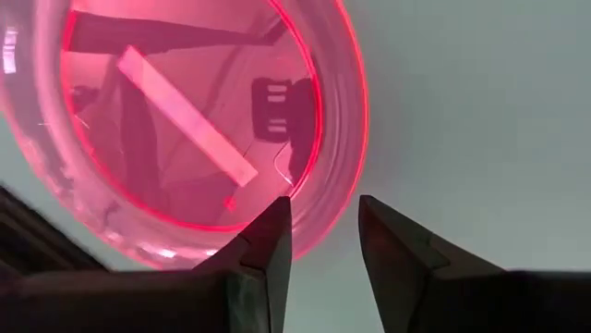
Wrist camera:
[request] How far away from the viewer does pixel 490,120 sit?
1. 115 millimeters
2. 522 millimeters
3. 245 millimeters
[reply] 1. 115 millimeters
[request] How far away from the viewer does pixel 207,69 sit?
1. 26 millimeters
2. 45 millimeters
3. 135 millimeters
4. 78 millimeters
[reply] 3. 135 millimeters
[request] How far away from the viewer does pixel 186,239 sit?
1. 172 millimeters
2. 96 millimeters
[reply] 1. 172 millimeters
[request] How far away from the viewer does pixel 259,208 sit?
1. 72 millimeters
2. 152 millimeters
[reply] 2. 152 millimeters
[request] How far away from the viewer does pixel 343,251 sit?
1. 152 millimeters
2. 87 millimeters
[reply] 1. 152 millimeters
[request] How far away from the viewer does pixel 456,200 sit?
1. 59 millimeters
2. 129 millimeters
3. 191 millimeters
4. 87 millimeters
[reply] 2. 129 millimeters
